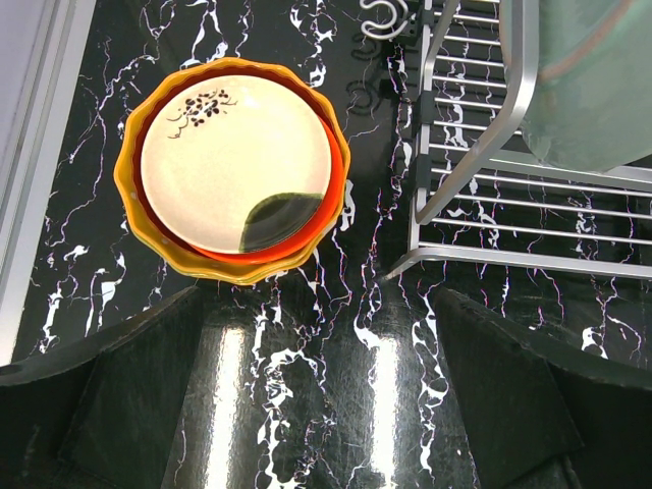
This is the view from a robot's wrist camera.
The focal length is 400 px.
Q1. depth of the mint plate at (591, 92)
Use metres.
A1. Roughly 0.140 metres.

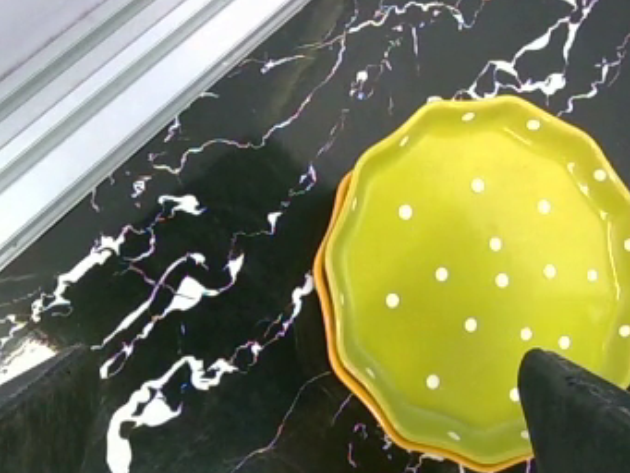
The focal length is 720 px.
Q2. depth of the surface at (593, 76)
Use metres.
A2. Roughly 0.480 metres.

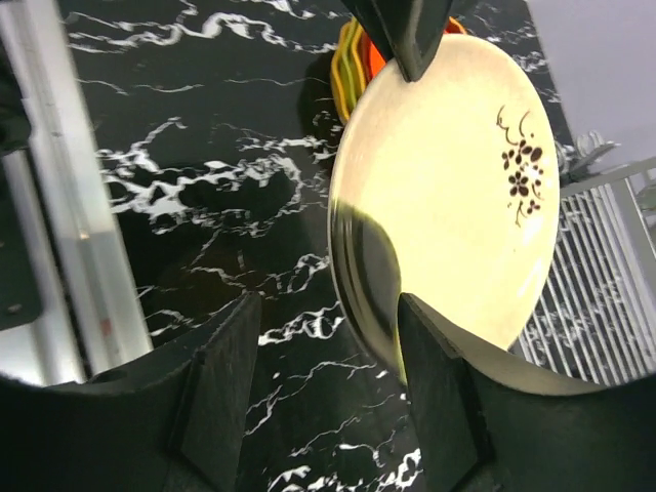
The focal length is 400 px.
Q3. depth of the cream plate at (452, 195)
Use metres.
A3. Roughly 0.192 metres.

